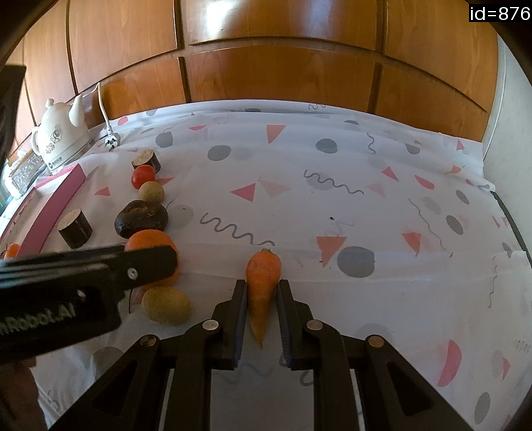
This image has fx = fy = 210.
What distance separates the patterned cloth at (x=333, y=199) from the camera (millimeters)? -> approx. 186 mm
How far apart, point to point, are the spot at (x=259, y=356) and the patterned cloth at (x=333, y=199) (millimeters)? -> approx. 151 mm
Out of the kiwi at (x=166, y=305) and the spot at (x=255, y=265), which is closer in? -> the kiwi at (x=166, y=305)
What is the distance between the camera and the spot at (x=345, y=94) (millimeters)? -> approx. 316 mm
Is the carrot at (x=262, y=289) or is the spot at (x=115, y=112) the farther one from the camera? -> the spot at (x=115, y=112)
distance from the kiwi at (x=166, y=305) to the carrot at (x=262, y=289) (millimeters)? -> approx. 56 mm
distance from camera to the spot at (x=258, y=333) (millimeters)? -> approx. 105 mm
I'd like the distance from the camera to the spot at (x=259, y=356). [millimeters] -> approx. 98 mm
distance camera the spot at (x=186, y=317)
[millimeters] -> approx. 106 mm
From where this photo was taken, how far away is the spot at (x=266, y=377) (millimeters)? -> approx. 90 mm
